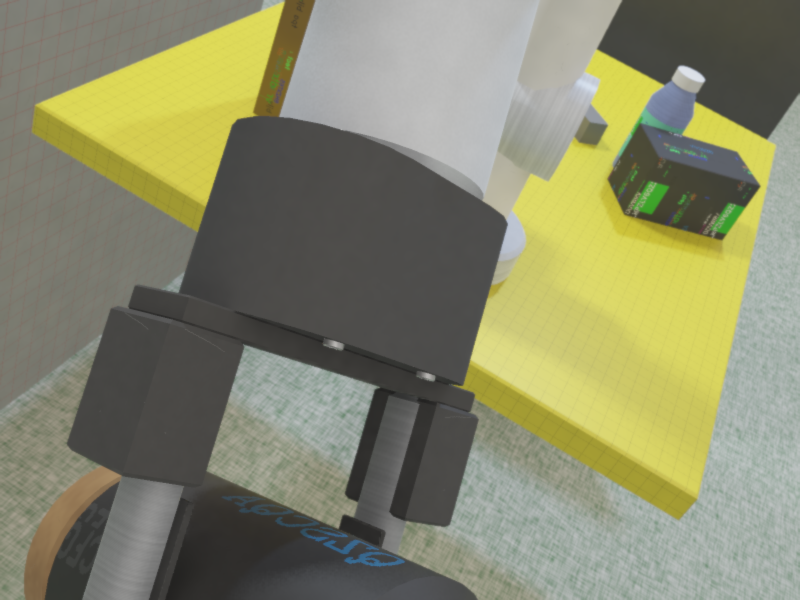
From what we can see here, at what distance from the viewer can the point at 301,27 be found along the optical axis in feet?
2.58

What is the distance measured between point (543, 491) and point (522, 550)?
155mm

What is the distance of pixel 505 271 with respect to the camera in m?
0.76

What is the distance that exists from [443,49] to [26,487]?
1295 mm

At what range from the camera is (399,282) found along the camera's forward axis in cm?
21.6

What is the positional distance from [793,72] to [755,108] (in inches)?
3.01

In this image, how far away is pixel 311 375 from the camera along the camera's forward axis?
5.644ft

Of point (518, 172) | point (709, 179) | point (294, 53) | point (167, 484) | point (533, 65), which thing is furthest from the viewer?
point (709, 179)

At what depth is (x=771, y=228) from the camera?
294.1 centimetres

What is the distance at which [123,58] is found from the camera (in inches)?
47.66

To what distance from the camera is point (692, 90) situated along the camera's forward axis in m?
0.96

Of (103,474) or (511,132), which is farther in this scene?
(511,132)

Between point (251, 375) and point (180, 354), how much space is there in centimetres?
149.5

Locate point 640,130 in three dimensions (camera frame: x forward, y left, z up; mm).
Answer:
(952, -248, 175)

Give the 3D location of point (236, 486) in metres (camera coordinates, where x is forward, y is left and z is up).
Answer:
(0.247, 0.044, -0.050)

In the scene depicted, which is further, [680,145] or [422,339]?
[680,145]

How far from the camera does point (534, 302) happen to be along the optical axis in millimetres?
774
